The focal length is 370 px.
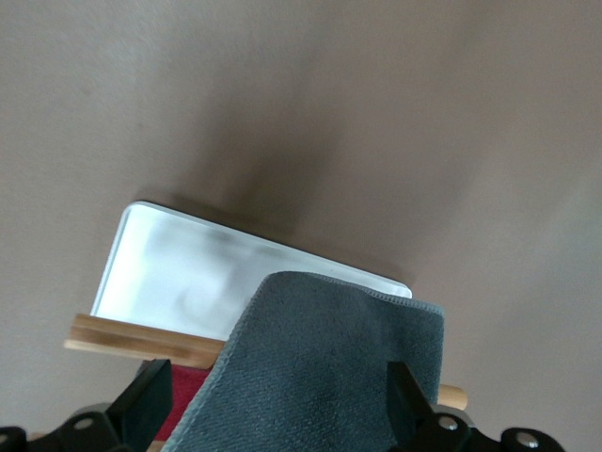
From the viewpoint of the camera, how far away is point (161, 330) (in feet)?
0.568

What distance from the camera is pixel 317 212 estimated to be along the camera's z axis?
275 mm

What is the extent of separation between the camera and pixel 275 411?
0.164 meters

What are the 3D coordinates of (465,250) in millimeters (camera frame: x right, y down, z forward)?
(145, 18, 327)

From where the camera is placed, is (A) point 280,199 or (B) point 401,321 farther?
(A) point 280,199

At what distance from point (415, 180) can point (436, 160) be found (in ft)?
0.073

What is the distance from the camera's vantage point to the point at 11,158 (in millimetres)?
212

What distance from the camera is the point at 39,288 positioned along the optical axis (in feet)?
0.808

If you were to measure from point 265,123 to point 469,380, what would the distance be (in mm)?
359

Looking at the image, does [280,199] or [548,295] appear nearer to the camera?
[280,199]

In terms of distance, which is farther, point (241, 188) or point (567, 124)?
point (567, 124)

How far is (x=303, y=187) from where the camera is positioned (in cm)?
26.5

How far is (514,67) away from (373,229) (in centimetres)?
15.7

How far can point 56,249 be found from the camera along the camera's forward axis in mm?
239

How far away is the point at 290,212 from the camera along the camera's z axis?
0.885ft

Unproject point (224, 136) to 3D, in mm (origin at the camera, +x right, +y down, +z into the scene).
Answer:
(-52, -61, 237)

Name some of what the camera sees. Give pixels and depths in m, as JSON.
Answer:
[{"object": "white flat tray", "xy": [169, 274], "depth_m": 0.262}]

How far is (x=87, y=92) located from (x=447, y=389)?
0.936 feet
